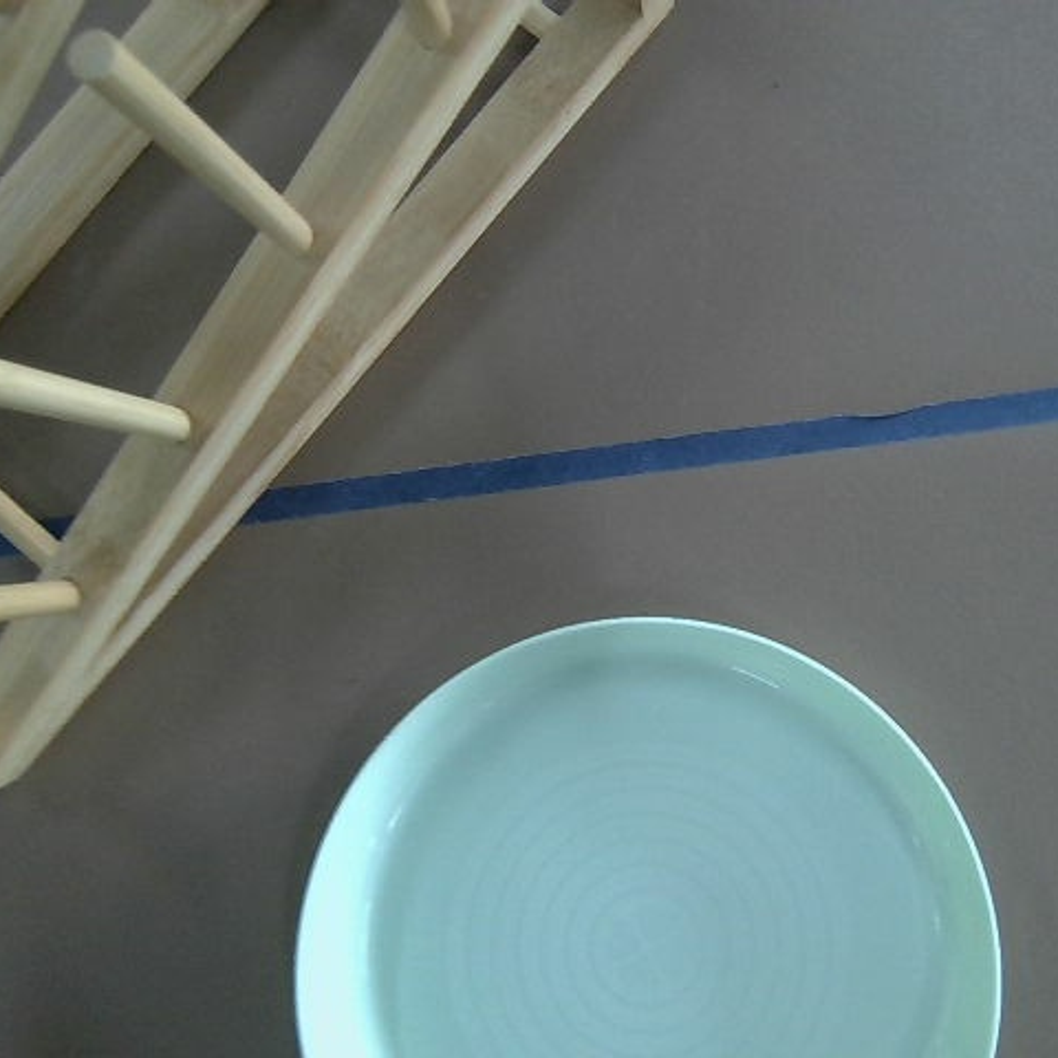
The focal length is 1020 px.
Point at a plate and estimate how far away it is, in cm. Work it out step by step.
Position in the image: (644, 838)
Edges: (325, 837), (970, 837)
Span in pixels = 970 - 325 = 645 px
Actual span ≈ 17.5 cm
Distance from the camera = focal length * actual span / span in pixels = 1020 * 17.5 / 645 = 27.7 cm
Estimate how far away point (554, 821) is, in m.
0.291
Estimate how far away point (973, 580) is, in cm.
29.6
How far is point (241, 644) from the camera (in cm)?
30.6
